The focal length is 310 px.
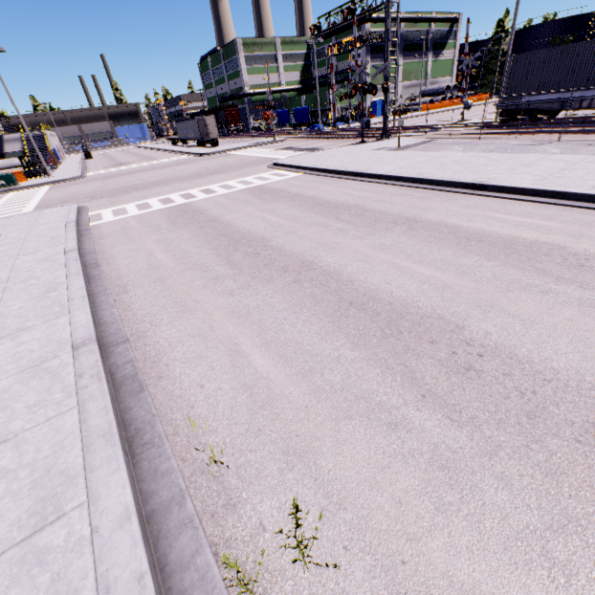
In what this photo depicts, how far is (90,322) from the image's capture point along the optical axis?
5.39m

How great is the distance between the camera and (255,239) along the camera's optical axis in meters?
8.80

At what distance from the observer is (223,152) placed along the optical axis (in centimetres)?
3309

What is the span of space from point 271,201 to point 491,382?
10598 millimetres

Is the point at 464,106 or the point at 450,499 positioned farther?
the point at 464,106

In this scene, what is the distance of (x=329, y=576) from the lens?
7.61 ft

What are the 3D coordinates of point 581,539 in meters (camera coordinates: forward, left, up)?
(2.31, -2.16, -1.83)

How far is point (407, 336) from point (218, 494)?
3.12 metres

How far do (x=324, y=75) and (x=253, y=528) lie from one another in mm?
70173

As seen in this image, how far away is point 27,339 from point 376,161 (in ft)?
51.9

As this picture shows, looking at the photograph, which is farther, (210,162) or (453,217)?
(210,162)

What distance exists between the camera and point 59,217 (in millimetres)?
13433

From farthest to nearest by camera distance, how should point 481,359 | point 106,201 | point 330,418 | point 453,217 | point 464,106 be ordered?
point 464,106 > point 106,201 > point 453,217 > point 481,359 > point 330,418

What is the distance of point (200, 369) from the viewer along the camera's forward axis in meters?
4.44

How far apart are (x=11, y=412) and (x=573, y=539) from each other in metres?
5.85

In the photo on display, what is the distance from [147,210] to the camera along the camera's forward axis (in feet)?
44.9

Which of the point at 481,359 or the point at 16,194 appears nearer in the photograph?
the point at 481,359

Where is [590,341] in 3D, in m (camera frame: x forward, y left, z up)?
(3.97, -3.84, -0.57)

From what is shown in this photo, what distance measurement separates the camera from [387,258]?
6726 mm

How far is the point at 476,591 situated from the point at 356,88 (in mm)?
26318

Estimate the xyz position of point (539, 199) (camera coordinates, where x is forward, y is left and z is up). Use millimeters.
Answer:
(8552, -6848, 2768)

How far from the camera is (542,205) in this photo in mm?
8343

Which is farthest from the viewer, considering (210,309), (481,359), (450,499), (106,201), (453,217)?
(106,201)
